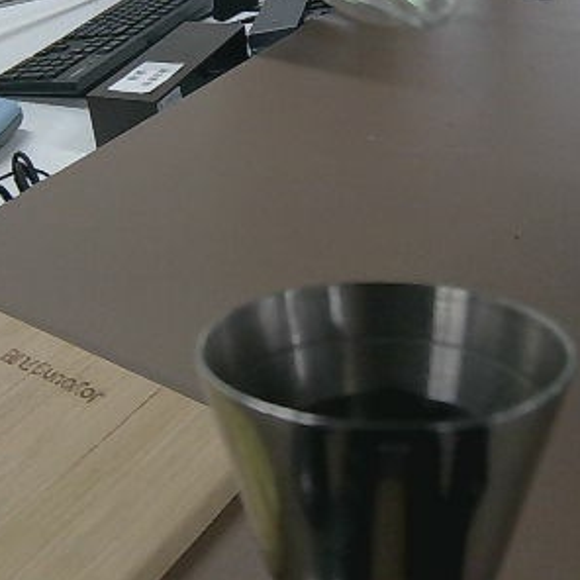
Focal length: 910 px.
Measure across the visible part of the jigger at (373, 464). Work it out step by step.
Actual size ≈ 3.8 cm
Edges: (232, 464), (539, 464)
Size in the image = 539 − 232 = 307 px
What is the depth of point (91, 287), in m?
0.561
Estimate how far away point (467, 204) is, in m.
0.615
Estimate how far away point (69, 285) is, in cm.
56.2
